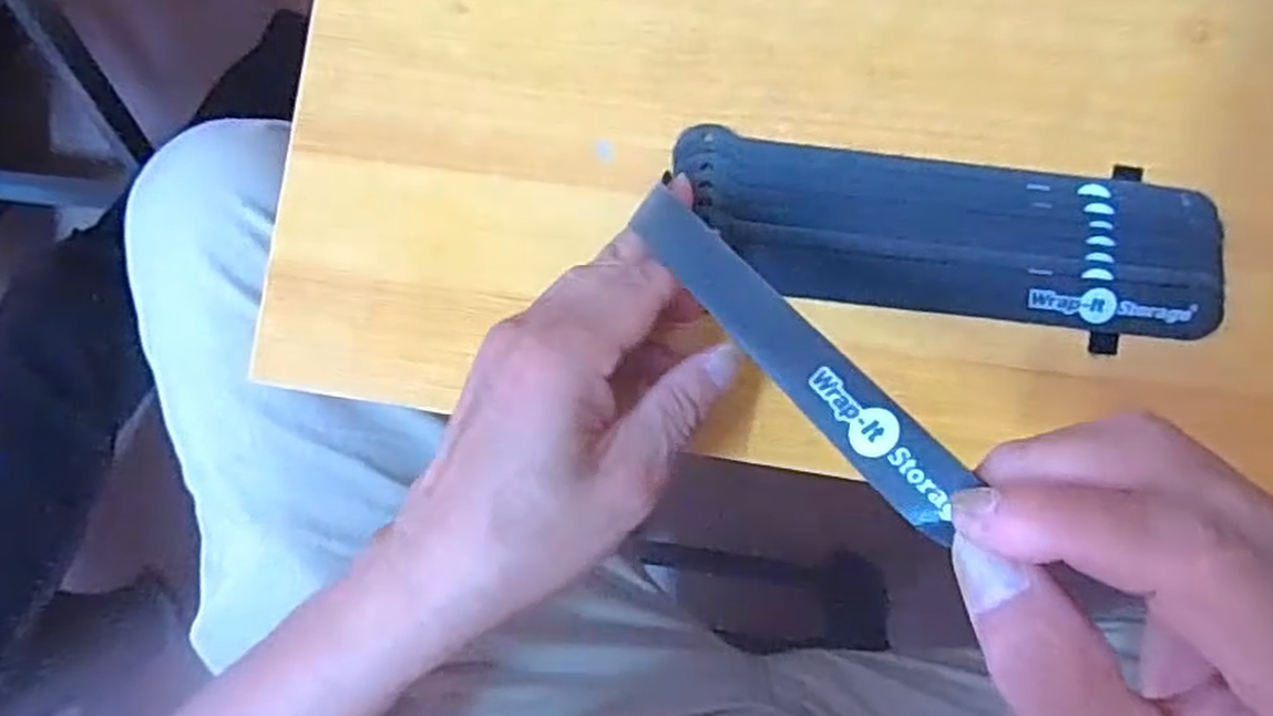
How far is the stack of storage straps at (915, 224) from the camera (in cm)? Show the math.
Edge pixels: (695, 211), (1226, 268)
Physical size ≈ 20.2 cm
Apparent size = √((1226 − 695)² + (268 − 211)²) = 534 px
Focal length ≈ 830 px
Depth = focal length × physical size / apparent size = 830 × 20.2 / 534 = 31.4 cm
